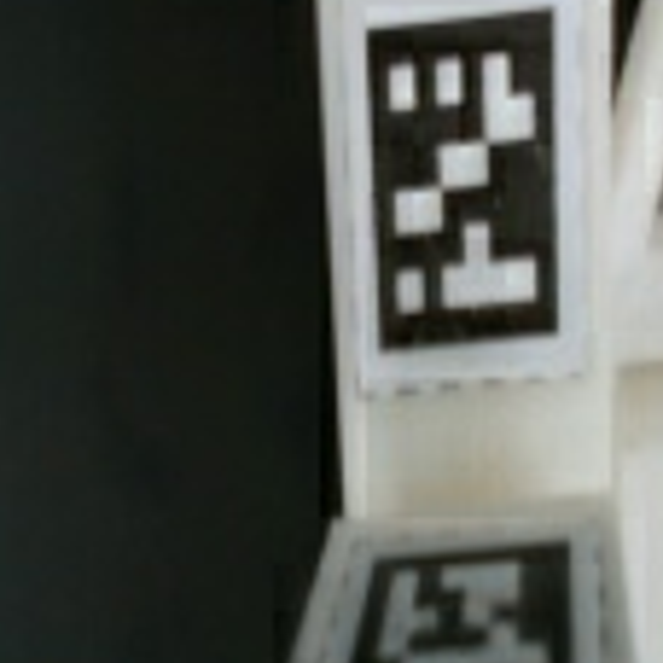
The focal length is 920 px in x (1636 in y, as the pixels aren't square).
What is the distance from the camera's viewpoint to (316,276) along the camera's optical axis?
0.204 meters

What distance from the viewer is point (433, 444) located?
10.3 cm

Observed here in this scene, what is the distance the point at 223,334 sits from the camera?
20.8cm

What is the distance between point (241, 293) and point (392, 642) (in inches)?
5.32

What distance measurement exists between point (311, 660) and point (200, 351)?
0.453 ft

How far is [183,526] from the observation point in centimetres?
21.7

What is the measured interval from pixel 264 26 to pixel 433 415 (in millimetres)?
107

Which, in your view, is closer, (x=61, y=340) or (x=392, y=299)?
(x=392, y=299)

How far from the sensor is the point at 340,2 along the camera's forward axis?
96 mm

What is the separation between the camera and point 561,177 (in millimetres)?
96

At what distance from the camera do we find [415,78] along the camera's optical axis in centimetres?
9.6

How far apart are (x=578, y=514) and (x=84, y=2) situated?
147 mm

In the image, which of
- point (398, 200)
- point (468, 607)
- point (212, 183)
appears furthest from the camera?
point (212, 183)

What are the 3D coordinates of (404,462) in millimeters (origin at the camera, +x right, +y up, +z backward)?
(8, -8, -103)

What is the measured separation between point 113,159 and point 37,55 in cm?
2.0

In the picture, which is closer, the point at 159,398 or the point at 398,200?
the point at 398,200

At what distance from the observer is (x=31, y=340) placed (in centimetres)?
21.5

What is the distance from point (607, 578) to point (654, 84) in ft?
0.131

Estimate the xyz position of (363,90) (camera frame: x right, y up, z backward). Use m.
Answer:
(0.003, 0.014, -0.097)

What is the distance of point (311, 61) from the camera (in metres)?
0.197

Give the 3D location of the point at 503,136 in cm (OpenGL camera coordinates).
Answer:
(1.8, 1.2, -9.6)

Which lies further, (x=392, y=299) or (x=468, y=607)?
(x=392, y=299)

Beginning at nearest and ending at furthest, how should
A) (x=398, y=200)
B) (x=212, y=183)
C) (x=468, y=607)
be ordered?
(x=468, y=607) < (x=398, y=200) < (x=212, y=183)
